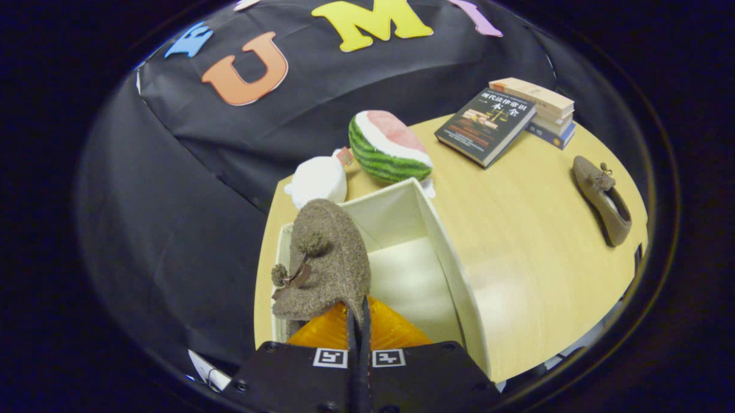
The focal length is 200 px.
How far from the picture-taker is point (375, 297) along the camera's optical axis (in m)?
0.29

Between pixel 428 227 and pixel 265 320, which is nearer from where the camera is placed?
pixel 428 227

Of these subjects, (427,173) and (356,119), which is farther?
(356,119)

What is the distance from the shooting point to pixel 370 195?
0.23m

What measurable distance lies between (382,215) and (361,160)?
0.20 metres

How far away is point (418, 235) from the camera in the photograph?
12.68 inches

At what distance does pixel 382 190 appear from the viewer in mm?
220

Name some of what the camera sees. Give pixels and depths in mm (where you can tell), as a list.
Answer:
- plush watermelon slice [388,148]: 357 mm
- dark-covered book [485,126]: 366 mm
- open cream-white rectangular box [439,256]
- pale wooden counter [518,245]: 246 mm
- matching brown felt shoe [602,199]

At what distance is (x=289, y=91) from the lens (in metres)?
0.52

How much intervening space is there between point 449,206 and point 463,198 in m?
0.04

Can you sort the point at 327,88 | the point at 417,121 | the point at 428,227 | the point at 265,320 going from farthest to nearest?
the point at 417,121 > the point at 327,88 > the point at 265,320 > the point at 428,227

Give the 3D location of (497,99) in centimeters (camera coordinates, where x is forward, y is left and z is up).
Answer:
(35.0, -35.0, 33.6)

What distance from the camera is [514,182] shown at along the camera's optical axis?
320 millimetres

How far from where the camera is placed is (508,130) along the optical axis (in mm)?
321

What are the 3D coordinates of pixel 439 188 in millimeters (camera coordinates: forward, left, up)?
(394, -152, 45)

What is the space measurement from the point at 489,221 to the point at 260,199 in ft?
3.14

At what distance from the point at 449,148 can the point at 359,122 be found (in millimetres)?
241

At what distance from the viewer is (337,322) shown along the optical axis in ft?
0.30
